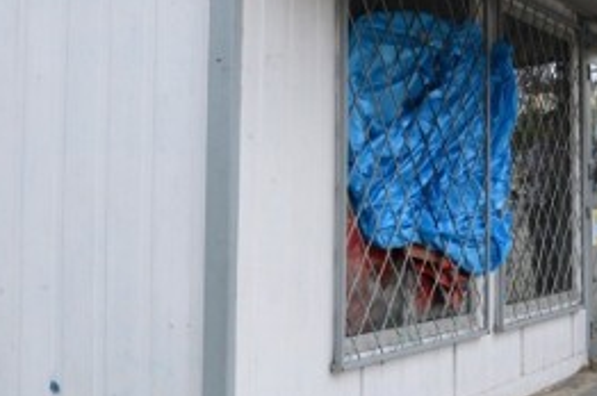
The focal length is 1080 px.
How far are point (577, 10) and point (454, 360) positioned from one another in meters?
3.08

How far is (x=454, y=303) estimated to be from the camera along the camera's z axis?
18.3ft

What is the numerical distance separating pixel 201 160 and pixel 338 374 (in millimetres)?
1188

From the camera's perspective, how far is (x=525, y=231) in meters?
6.71

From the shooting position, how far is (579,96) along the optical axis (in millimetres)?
7792

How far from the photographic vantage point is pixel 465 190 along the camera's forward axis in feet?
18.3

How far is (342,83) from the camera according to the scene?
448cm

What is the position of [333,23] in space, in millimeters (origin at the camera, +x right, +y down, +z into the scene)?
(146, -722, 4447)

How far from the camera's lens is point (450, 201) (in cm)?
540

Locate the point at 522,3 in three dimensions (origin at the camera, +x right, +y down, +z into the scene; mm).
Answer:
(1372, -1194, 6605)

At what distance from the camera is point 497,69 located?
238 inches

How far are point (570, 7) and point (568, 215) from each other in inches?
56.4

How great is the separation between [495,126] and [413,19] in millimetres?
1099

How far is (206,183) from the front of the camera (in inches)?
149

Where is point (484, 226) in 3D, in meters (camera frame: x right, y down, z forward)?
(0.99, 0.15, 5.82)

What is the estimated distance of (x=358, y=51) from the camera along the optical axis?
4.68m
